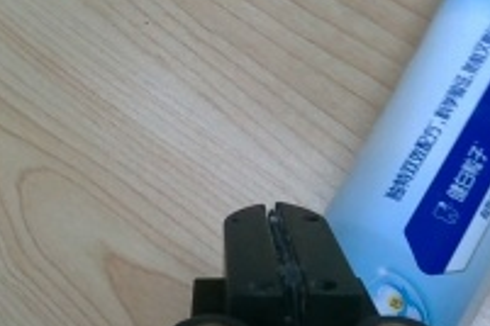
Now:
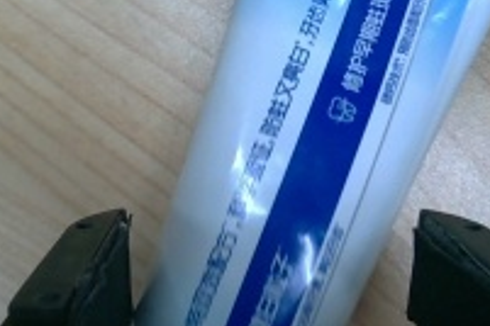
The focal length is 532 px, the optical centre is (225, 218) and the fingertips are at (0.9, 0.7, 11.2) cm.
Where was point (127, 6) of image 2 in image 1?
[337, 29]
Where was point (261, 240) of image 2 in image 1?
[460, 137]
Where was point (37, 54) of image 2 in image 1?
[263, 56]
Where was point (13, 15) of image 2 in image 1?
[248, 32]
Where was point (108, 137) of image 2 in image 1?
[311, 112]
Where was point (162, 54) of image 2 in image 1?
[356, 61]
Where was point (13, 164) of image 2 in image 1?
[232, 125]
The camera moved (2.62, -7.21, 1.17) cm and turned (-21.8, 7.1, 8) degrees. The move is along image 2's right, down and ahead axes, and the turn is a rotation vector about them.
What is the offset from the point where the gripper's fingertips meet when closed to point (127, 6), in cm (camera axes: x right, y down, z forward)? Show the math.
Match in image 1: (337, 29)
Lens distortion: small
Without the rotation = (337, 29) rotated by (21.8, -7.1, -8) degrees = (239, -257)
Disparity in y = -257 - 6 = -263 px
Pixels from centre = -257 - 218 = -475 px
Depth = (focal length * move down - pixels from centre * move ahead) / disparity = (532 * (-7.21) - (-475) * 1.17) / (-263) = (-3835.72 - (-555.75)) / (-263) = -3279.97 / (-263) = 12.5 cm
Right of the camera = (x - centre x) * depth / focal length = (127 - 225) * 12.5 / 532 = -2.3 cm
Down from the camera = (y - centre y) * depth / focal length = (6 - 218) * 12.5 / 532 = -5.0 cm
From the fingertips = (right, down, depth) - fingertips = (-2.3, -5.0, 12.5) - (0.9, 0.7, 11.2) = (-3.2, -5.7, 1.3) cm
Between the fingers? no
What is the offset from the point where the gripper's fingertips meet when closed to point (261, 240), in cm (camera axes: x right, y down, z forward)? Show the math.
Match in image 1: (460, 137)
Lens distortion: small
Without the rotation = (460, 137) rotated by (21.8, -7.1, -8) degrees = (384, -117)
Disparity in y = -117 - 240 = -357 px
Pixels from centre = -117 - 218 = -335 px
Depth = (focal length * move down - pixels from centre * move ahead) / disparity = (532 * (-7.21) - (-335) * 1.17) / (-357) = (-3835.72 - (-391.95)) / (-357) = -3443.77 / (-357) = 9.6 cm
Right of the camera = (x - centre x) * depth / focal length = (261 - 225) * 9.6 / 532 = 0.6 cm
Down from the camera = (y - centre y) * depth / focal length = (240 - 218) * 9.6 / 532 = 0.4 cm
From the fingertips = (right, down, depth) - fingertips = (0.6, 0.4, 9.6) - (0.9, 0.7, 11.2) = (-0.3, -0.3, -1.6) cm
Between the fingers? yes
